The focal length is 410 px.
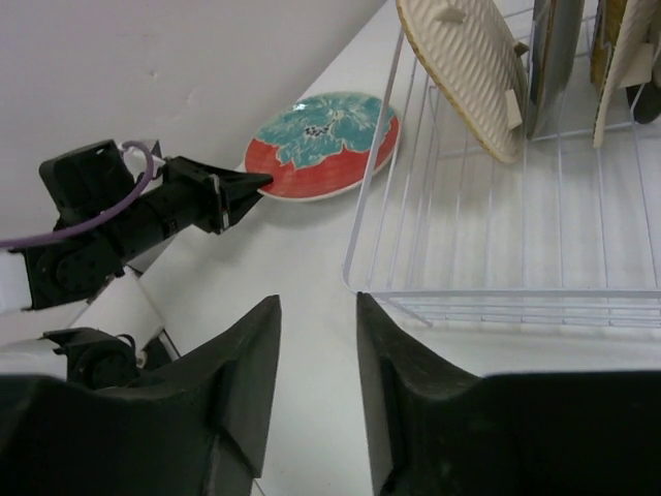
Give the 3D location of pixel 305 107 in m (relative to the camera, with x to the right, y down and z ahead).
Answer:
(-0.043, -0.223, 0.635)

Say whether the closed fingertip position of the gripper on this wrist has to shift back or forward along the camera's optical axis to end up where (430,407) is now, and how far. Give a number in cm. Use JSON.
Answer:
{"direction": "back", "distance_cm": 10.5}

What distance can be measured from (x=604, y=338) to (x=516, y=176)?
18.4 centimetres

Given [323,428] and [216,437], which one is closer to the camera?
[216,437]

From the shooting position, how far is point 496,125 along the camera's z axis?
1.102 feet

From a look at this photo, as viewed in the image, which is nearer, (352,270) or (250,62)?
(352,270)

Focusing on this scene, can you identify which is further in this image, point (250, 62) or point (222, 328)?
point (250, 62)

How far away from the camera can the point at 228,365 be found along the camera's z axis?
8.4cm

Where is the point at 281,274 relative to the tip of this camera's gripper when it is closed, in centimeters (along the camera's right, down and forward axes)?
(-5.9, 1.0, 36.5)

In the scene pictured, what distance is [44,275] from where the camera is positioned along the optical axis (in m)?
0.354

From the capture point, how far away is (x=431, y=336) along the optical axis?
0.381m

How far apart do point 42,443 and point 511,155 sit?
38.1 cm

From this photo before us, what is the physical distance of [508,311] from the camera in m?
0.355

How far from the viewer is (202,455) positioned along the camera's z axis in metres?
0.066

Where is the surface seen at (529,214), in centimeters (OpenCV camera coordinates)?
(19.1, -3.5, 39.4)

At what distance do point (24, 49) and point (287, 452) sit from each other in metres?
0.566

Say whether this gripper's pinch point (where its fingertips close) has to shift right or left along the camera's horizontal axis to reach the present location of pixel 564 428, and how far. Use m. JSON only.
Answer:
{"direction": "right", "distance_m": 0.023}

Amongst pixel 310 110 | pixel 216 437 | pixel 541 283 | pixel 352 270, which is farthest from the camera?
pixel 310 110

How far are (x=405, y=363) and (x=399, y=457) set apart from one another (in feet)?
0.073

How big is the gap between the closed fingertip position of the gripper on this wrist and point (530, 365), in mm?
254

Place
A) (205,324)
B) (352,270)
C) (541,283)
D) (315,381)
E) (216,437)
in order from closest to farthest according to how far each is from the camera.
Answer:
(216,437) < (541,283) < (315,381) < (352,270) < (205,324)

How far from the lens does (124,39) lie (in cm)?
55.1

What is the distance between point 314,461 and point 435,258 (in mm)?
226

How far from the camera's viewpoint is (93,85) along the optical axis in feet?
1.822

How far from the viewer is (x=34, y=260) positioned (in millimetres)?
347

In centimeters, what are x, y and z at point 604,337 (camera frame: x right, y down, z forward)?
(21.0, 6.7, 31.1)

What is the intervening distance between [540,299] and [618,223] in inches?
3.68
